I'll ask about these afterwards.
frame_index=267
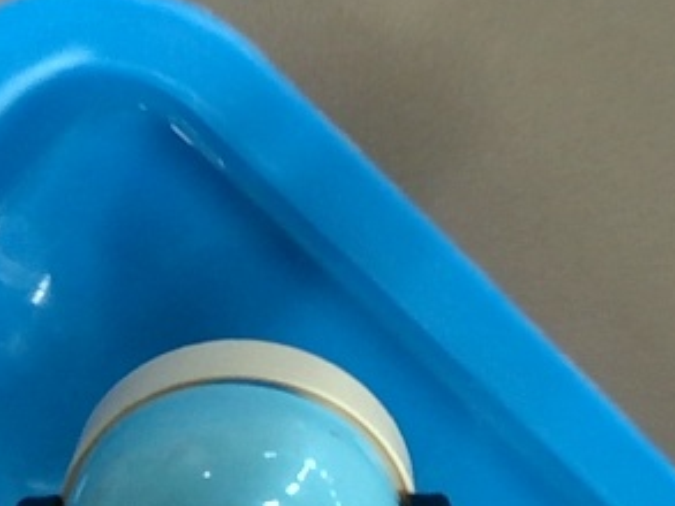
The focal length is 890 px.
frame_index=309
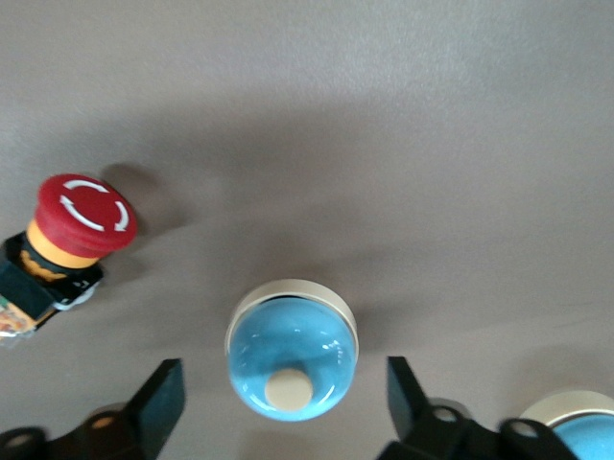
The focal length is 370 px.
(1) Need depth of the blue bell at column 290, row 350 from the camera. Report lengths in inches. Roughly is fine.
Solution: The camera depth at the blue bell at column 290, row 350 is 6 in.
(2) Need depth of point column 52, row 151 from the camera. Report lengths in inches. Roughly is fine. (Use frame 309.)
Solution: Relative to the camera, point column 52, row 151 sits at a depth of 6 in.
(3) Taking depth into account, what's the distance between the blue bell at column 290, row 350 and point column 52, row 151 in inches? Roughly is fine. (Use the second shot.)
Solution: The blue bell at column 290, row 350 and point column 52, row 151 are 5 in apart.
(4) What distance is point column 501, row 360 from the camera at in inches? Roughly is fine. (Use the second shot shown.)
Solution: The camera depth at point column 501, row 360 is 8 in.
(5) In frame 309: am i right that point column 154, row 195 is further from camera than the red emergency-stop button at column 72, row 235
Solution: Yes
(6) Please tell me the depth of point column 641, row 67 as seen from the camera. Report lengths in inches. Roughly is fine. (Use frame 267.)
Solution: Relative to the camera, point column 641, row 67 sits at a depth of 7 in.
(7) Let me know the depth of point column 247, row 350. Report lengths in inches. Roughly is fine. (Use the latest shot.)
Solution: The estimated depth of point column 247, row 350 from the camera is 6 in.
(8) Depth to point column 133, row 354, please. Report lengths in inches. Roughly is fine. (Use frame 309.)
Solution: From the lens, point column 133, row 354 is about 8 in away.
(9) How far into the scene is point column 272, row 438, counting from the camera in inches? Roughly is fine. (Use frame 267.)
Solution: Seen from the camera, point column 272, row 438 lies at a depth of 5 in.
